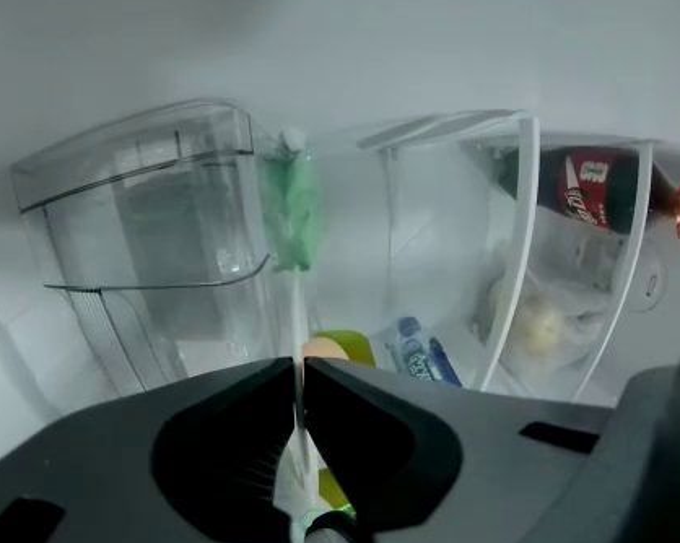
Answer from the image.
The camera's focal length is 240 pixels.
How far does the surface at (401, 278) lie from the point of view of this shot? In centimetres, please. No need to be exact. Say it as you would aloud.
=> forty-seven centimetres
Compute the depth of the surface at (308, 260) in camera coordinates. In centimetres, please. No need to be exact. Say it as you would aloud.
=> thirty centimetres
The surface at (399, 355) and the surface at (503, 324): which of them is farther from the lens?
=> the surface at (399, 355)
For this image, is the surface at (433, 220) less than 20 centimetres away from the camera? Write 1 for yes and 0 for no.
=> 0
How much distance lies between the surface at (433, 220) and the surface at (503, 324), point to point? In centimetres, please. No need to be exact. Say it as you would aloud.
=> twenty-nine centimetres
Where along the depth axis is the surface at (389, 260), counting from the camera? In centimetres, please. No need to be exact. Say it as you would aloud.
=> forty-five centimetres
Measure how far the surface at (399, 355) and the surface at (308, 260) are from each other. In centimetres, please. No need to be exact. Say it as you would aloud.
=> twenty-nine centimetres
